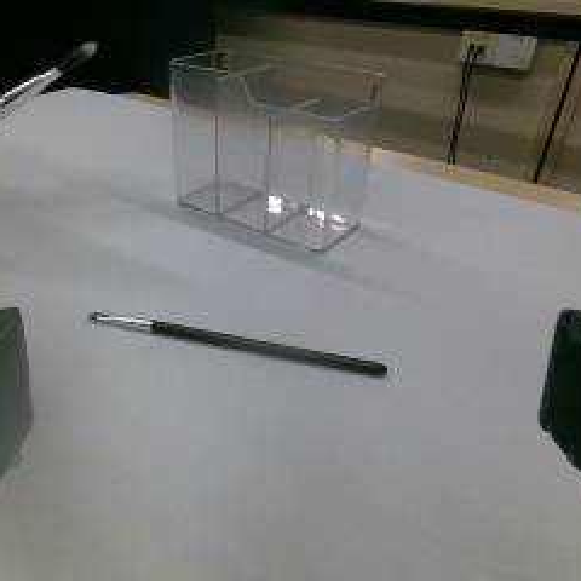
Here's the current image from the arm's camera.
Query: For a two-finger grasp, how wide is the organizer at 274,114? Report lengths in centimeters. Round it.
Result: around 13cm
